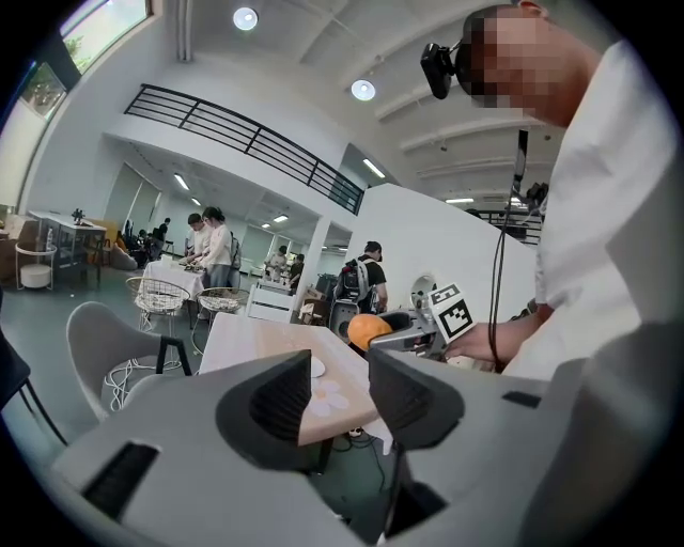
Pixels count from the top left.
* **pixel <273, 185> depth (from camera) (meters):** 2.93
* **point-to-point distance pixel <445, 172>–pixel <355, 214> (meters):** 4.01
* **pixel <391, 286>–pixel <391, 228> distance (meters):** 1.27
